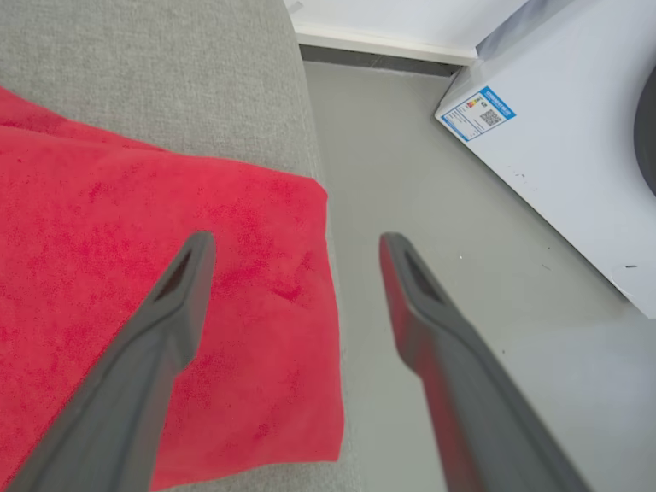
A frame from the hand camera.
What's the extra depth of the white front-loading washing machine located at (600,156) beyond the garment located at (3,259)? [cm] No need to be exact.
54 centimeters.
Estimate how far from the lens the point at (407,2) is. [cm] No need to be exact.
60 centimeters.
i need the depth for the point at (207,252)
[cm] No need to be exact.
10 centimeters.
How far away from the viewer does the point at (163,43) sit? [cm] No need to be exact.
22 centimeters.
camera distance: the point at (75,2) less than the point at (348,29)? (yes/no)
Yes.
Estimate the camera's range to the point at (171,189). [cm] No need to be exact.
18 centimeters.
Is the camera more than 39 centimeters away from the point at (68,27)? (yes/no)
No.
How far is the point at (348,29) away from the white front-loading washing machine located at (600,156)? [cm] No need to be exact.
44 centimeters.
